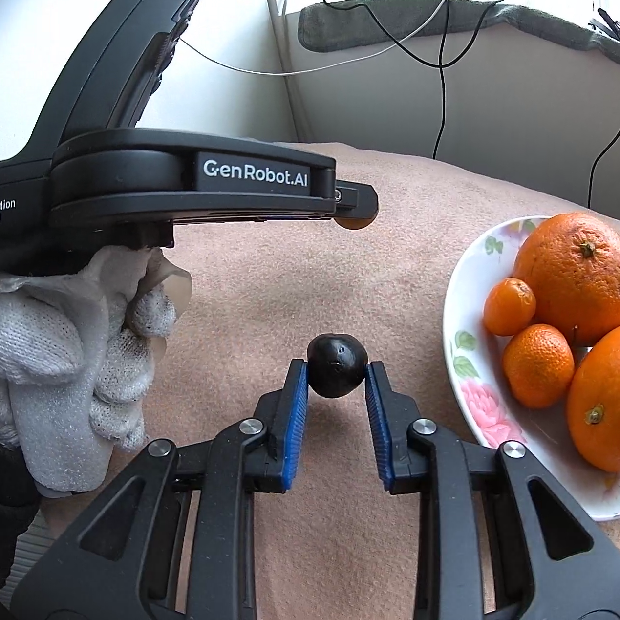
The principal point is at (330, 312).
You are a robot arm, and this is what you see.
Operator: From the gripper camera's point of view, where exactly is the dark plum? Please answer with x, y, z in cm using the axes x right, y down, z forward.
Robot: (0.1, 2.8, 11.4)
